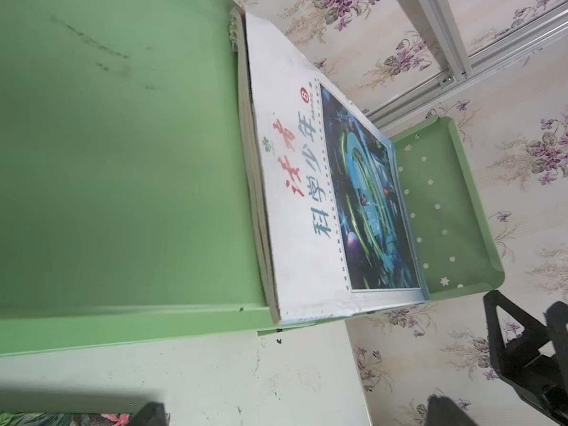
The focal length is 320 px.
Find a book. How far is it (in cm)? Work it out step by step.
Location: (329, 220)
Edge pixels: (295, 47), (351, 315)
Span in pixels = √((351 - 295)² + (315 - 47)²) = 274 px
Actual span ≈ 19.3 cm
Depth = focal length × actual span / span in pixels = 320 × 19.3 / 274 = 22.5 cm
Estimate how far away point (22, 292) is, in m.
0.091
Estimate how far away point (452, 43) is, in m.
0.533
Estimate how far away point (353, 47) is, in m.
0.561
